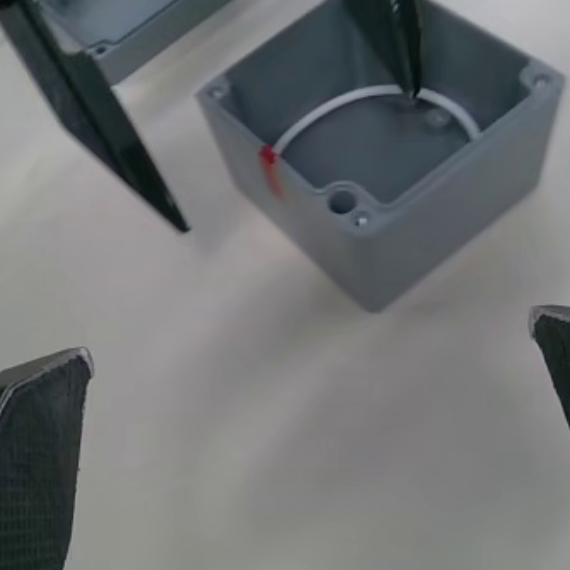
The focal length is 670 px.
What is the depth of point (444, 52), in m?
0.196
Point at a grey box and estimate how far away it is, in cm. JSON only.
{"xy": [371, 232], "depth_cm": 16.1}
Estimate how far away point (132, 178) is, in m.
0.174
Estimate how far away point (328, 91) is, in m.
0.221
